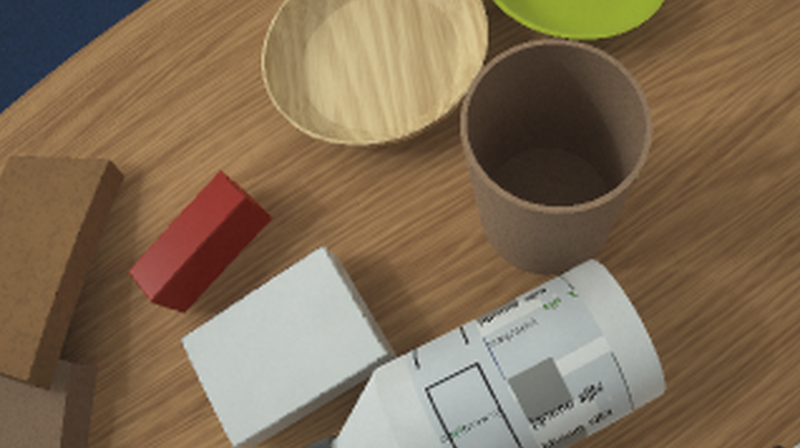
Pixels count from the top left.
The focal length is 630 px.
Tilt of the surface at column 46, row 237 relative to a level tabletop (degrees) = 12
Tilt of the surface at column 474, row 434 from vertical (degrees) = 72
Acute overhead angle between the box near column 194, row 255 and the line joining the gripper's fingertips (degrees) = 45
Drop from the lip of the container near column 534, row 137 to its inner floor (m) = 0.095
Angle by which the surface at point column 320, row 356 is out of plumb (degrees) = 90
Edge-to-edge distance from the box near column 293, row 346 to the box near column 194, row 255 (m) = 0.021
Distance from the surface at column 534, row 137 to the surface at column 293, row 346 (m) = 0.150
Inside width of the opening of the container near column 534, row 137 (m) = 0.063
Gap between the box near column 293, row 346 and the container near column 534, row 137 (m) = 0.067
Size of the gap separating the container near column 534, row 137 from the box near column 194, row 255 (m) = 0.109
